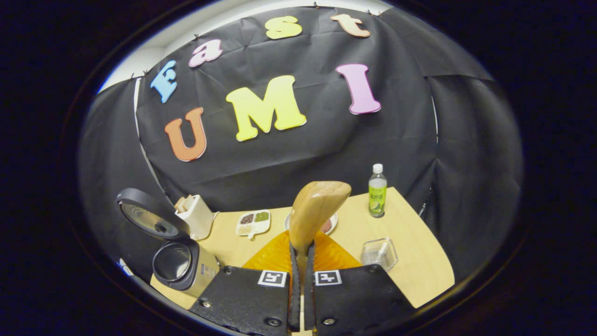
Please tell me the depth of the chopstick holder at pixel (198, 215) as seen from the camera. [cm] Roughly is fine.
Answer:
55
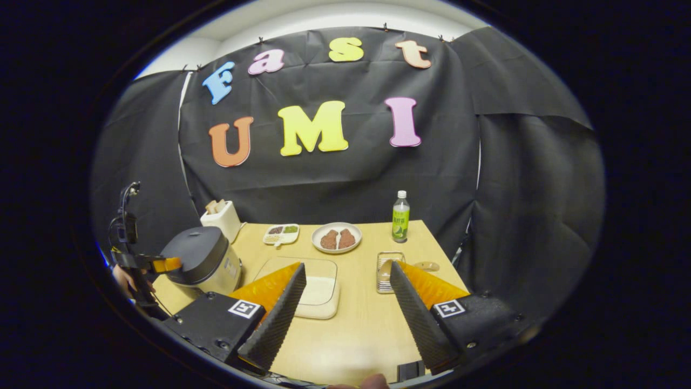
Please tell me the depth of the square rice container at pixel (319, 289) as seen from the camera. [cm] Roughly is fine.
Answer:
44
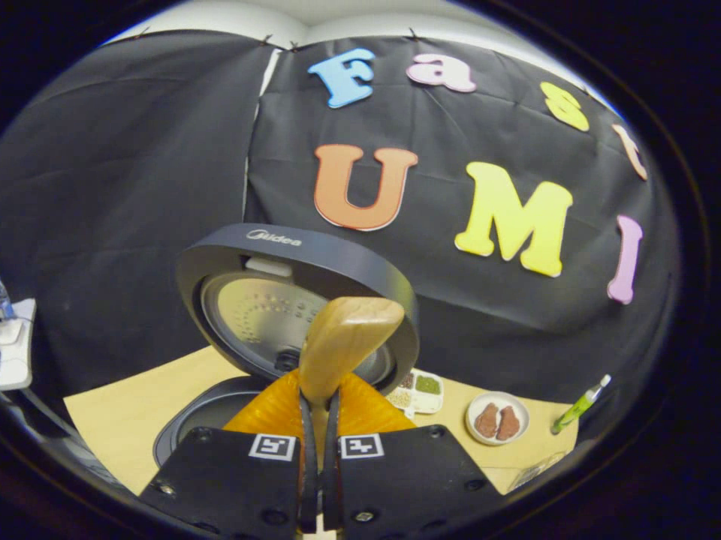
Please tell me the depth of the wooden spoon at pixel (345, 341) as seen from the camera. [cm] Roughly is fine.
Answer:
9
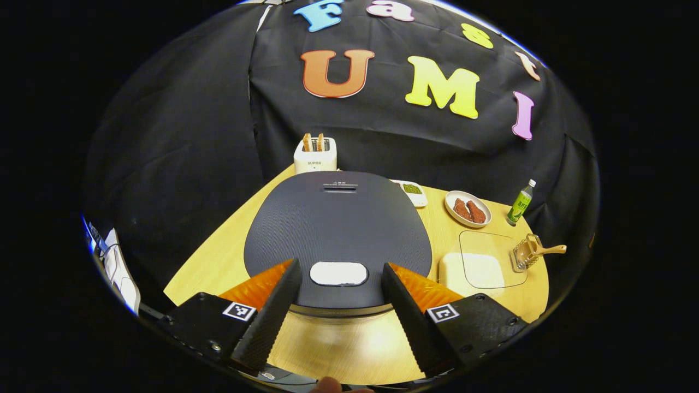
Please tell me the depth of the surface at (367, 102) as seen from the camera. [cm] Roughly is fine.
Answer:
61
